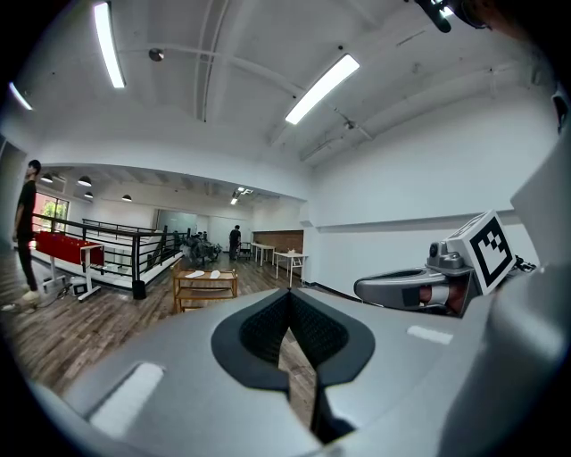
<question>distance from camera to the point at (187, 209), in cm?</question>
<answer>About 528.0 centimeters</answer>
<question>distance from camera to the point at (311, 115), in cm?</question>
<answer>About 201.6 centimeters</answer>
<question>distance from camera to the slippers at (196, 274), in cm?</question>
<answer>About 127.9 centimeters</answer>
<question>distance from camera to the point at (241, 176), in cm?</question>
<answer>About 251.1 centimeters</answer>
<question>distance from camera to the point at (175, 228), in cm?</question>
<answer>About 518.1 centimeters</answer>
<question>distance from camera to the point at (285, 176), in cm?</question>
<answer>About 301.6 centimeters</answer>
